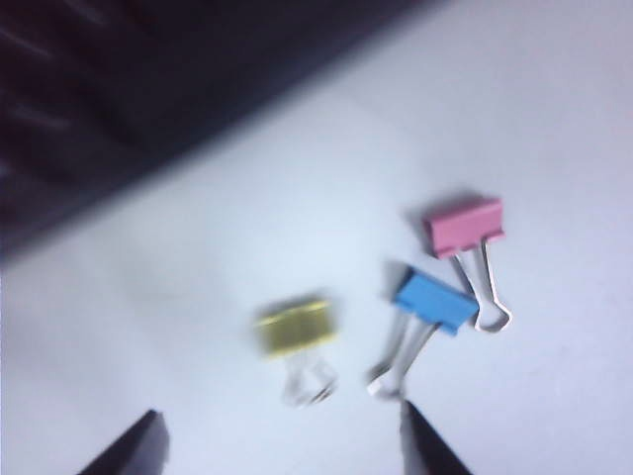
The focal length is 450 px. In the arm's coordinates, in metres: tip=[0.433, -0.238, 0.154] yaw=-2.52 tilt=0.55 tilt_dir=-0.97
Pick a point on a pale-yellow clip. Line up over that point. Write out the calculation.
Pale-yellow clip: pixel (295, 328)
Spot straight below the gripper: (295, 352)
Offset right in the image ≈ 0.000 m
Offset up in the image ≈ 0.009 m
Image right, in the arm's axes = (cos(yaw), sin(yaw)) = (cos(-2.52), sin(-2.52)) = (-0.813, -0.582)
Image up, in the arm's axes = (-sin(yaw), cos(yaw)) = (0.582, -0.813)
Move = offset right * image right + offset up * image up = 0.000 * (-0.813, -0.582) + 0.009 * (0.582, -0.813) = (0.005, -0.007) m
New position = tip + move = (0.433, -0.238) + (0.005, -0.007) = (0.438, -0.245) m
Distance to move = sqrt(0.005^2 + (-0.007)^2) = 0.009 m
Lined up to begin with (within 0.02 m)? 0.009 < 0.02, so yes
